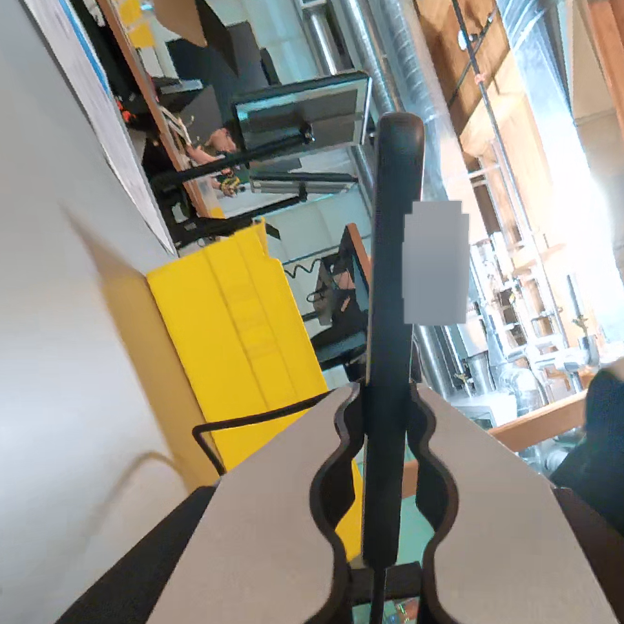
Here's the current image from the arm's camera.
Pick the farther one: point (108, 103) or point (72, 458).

point (108, 103)

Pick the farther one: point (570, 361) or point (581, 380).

point (581, 380)

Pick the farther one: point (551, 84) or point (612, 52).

point (612, 52)

